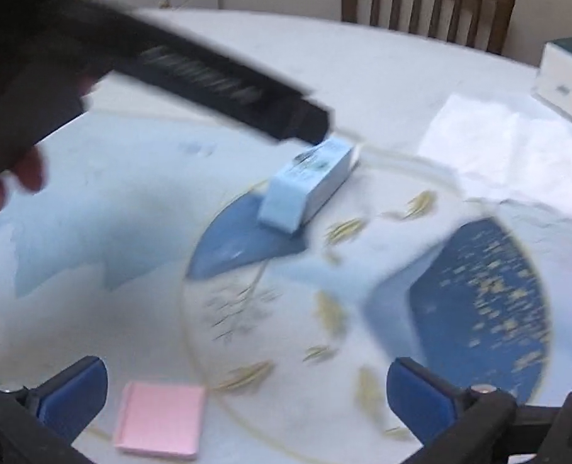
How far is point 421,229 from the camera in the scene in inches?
12.91

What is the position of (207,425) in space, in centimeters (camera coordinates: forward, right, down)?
(22.4, -3.9, 9.9)

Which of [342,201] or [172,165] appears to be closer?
[342,201]

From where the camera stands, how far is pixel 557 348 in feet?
0.842

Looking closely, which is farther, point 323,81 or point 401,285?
point 323,81

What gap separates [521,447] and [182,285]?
0.241 meters

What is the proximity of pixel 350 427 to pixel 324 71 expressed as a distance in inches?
15.47

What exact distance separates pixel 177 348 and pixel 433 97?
37.1cm

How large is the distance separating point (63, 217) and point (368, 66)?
371mm

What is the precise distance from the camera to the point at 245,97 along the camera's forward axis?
13.3cm

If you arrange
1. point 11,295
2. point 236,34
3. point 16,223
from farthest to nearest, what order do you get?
point 236,34
point 16,223
point 11,295

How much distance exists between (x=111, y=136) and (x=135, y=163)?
0.058m

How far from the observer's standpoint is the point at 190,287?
0.288 m

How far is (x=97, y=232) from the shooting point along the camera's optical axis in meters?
0.321

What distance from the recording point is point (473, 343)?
0.261m

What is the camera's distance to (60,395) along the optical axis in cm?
9.5

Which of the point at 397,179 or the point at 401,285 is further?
the point at 397,179

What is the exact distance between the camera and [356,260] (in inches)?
12.06

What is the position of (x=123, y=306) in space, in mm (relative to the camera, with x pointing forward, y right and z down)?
(276, -100, 46)

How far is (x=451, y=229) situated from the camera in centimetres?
33.0

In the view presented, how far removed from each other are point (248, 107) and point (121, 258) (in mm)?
203

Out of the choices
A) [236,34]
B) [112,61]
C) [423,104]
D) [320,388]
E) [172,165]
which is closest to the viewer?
[112,61]

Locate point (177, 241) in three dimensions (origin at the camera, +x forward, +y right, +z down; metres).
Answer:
(0.316, -0.074, 0.006)
